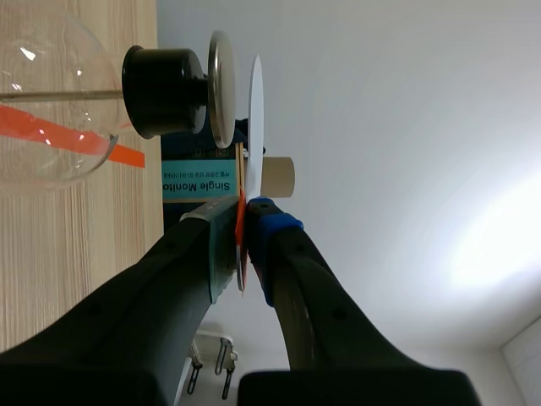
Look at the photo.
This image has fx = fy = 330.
Q1. From pixel column 446, row 333, how far is pixel column 472, row 138, in centimetres? Roughly is fine.
A1. approximately 156 cm

Q2. Tell me the distance between the camera and pixel column 476, row 60. Report lengths in centimetres. Roughly is fine.
A2. approximately 92 cm

Q3. Camera distance of pixel column 446, row 333, in centimetres? Roughly is fine.
A3. approximately 213 cm

Q4. From the viewpoint of this shot, is pixel column 472, row 138 under 200 cm away? Reply YES or NO.
A4. YES

Q5. What depth would a depth sensor at the camera report for pixel column 423, row 30, in centimetres? Roughly is fine.
A5. approximately 87 cm

Q6. camera to pixel column 468, row 36 longer than camera to pixel column 230, row 318? Reply YES or NO.
A6. NO

Q7. How much distance separates the camera from pixel column 369, row 105, in centimetres? Roughly is fine.
A7. approximately 102 cm

